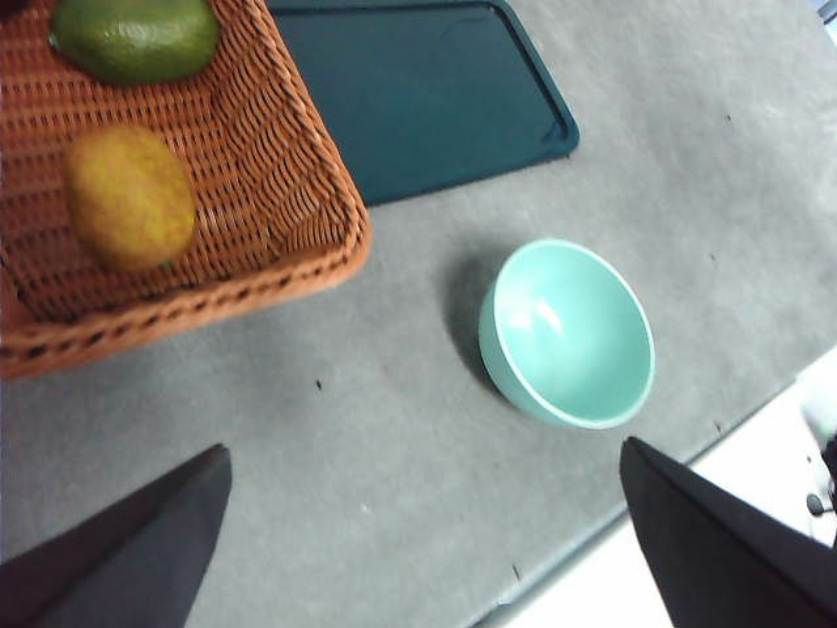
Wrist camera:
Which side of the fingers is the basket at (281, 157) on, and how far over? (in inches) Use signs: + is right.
-3.3
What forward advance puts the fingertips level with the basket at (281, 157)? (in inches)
9.4
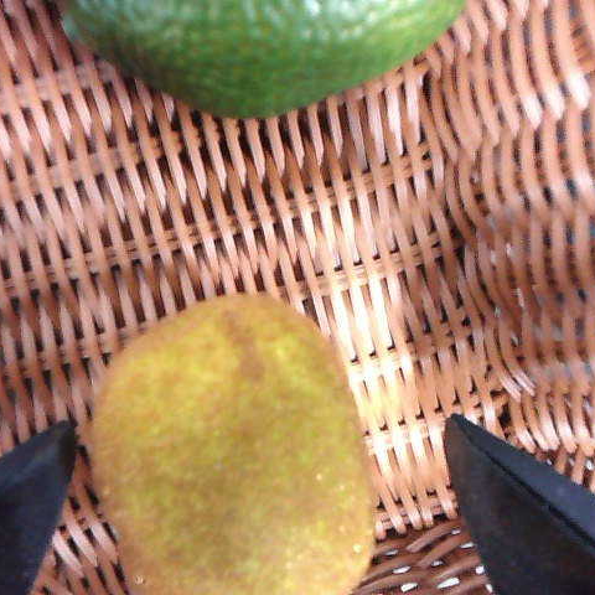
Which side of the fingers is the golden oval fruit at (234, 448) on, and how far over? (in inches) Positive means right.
-0.2
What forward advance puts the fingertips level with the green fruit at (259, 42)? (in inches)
0.3
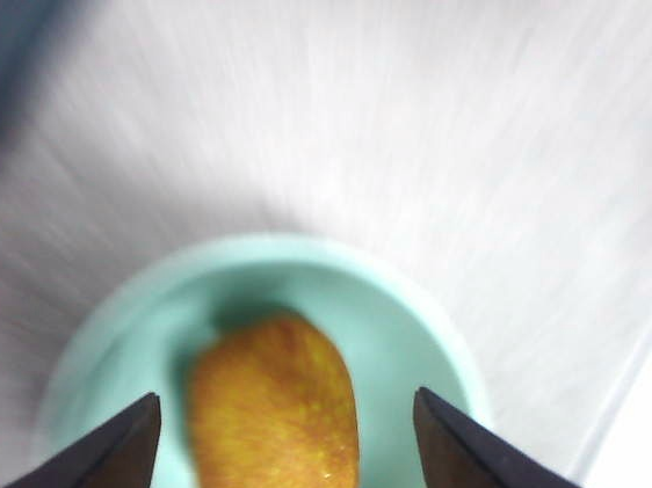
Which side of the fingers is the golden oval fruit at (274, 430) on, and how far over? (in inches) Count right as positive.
-0.2
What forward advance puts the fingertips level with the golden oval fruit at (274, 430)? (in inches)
0.9
